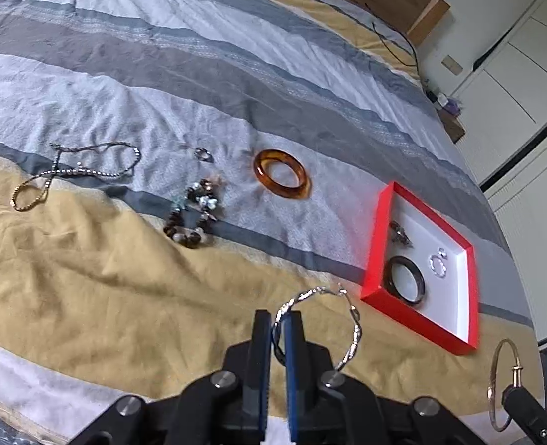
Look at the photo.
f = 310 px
camera range to point (505, 355): 16.0 in
the bedspread seen at (58, 277) ↔ point (234, 218) distance: 7.4 in
camera-nearest of point (328, 424) and the bedspread seen at (58, 277): Point (328, 424)
point (234, 218) depth (from camera): 12.8 in
viewer distance to point (352, 218): 16.1 in
Euclidean point (455, 372)–point (505, 355): 7.7 in
point (323, 407) depth estimate: 2.7 in
